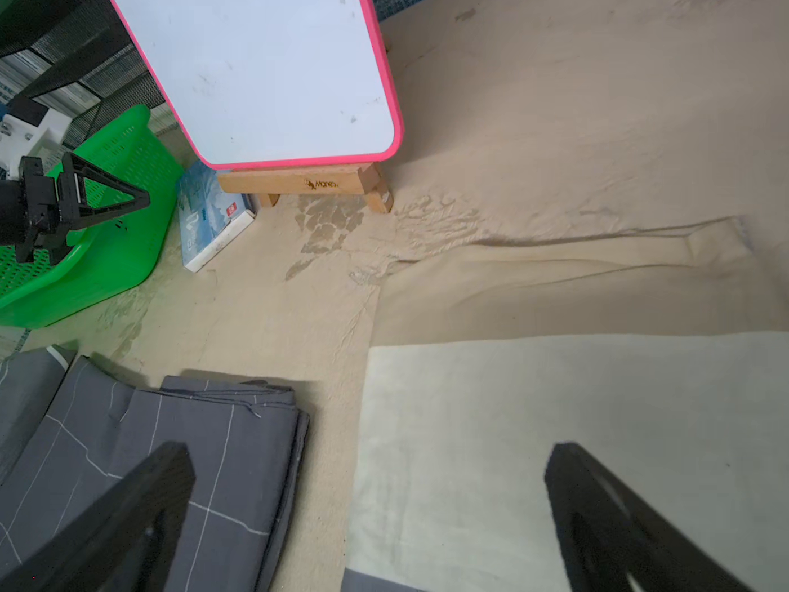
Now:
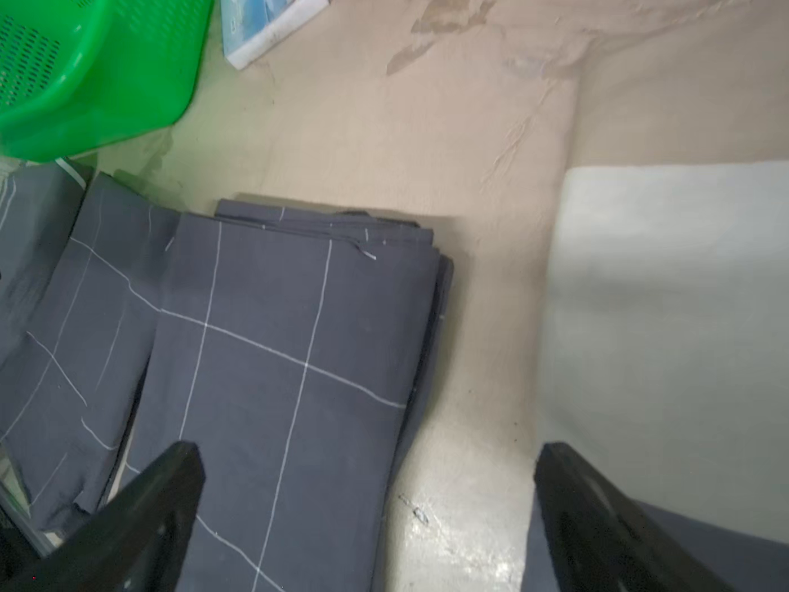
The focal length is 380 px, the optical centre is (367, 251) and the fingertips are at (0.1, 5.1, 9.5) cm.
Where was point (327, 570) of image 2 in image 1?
out of view
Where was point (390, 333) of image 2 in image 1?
[262, 474]
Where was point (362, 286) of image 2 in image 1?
[250, 439]
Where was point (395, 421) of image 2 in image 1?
[260, 546]
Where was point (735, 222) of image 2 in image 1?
[443, 380]
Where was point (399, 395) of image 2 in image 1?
[263, 525]
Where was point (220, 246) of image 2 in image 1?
[159, 416]
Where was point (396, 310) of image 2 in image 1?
[268, 456]
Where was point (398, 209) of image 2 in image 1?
[284, 377]
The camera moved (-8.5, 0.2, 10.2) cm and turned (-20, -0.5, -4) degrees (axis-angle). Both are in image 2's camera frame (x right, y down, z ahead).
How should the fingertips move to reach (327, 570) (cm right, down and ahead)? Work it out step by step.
Match in image 1: out of view, so can't triangulate
Depth by eye ≈ 18.7 cm
Right of the camera ≈ -2.0 cm
Down from the camera ≈ 14.7 cm
Offset = (right, down, depth) − fingertips = (-2.0, 14.7, 18.7) − (0.1, 5.1, 9.5) = (-2.1, 9.6, 9.2) cm
Between the fingers? no
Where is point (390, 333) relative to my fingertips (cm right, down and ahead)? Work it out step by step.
Match in image 1: (262, 474)
Lens distortion: small
With the camera's turn undone = (262, 474) rotated by (20, 0.5, 4) degrees = (269, 314)
Parallax in x = 269 − 390 = -121 px
Pixels from centre = 269 − 367 = -98 px
Depth = (focal length × move right − pixels from centre × move ahead) ÷ parallax = (380 × (-8.5) − (-98) × 10.2) ÷ (-121) = (-3230 − (-999.6)) ÷ (-121) = -2230.4 ÷ (-121) = 18.4 cm
Right of the camera ≈ 1.1 cm
Down from the camera ≈ 3.7 cm
Offset = (right, down, depth) − fingertips = (1.1, 3.7, 18.4) − (0.1, 5.1, 9.5) = (1.0, -1.4, 8.9) cm
Between the fingers? no
